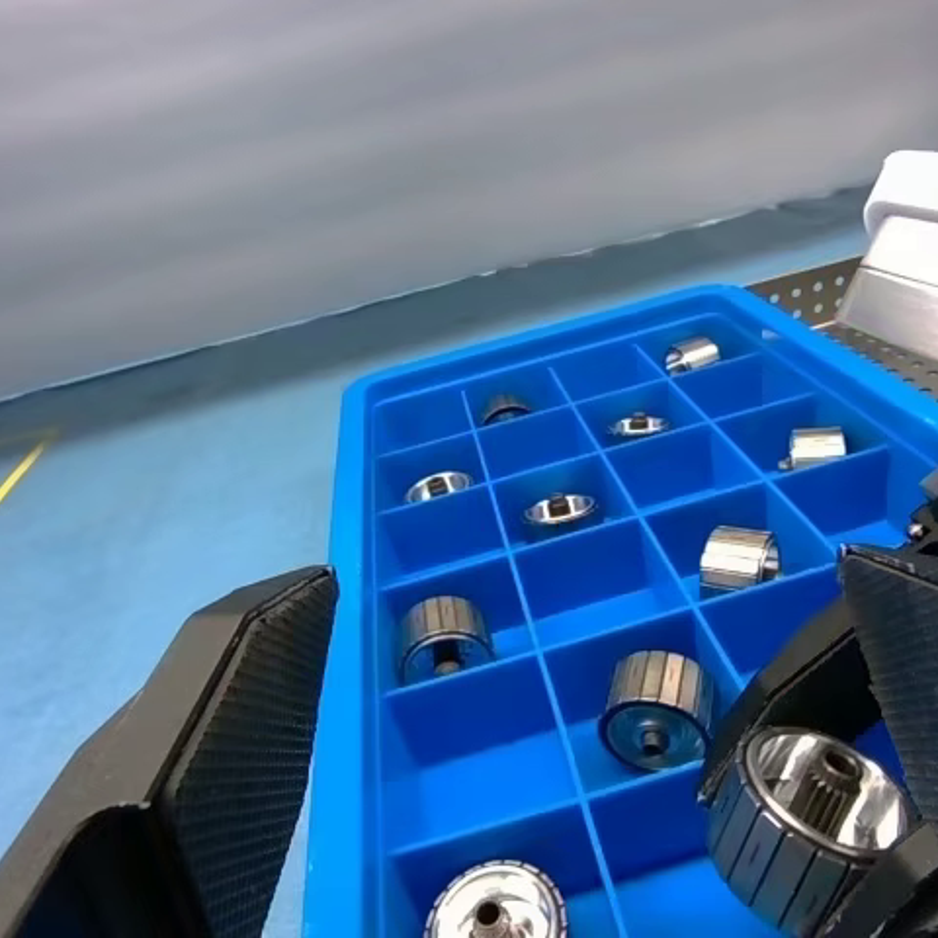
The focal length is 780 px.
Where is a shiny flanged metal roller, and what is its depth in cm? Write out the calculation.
Location: (796, 841)
Edge pixels: (732, 887), (855, 751)
Size in pixels = sqrt((855 - 732)^2 + (887 - 751)^2) = 183 px
Actual size: about 3.6 cm
Distance from the camera = focal length * actual size / size in pixels = 780 * 3.6 / 183 = 15.3 cm
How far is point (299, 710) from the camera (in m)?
0.089
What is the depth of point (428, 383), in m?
0.417
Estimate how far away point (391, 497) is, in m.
0.355
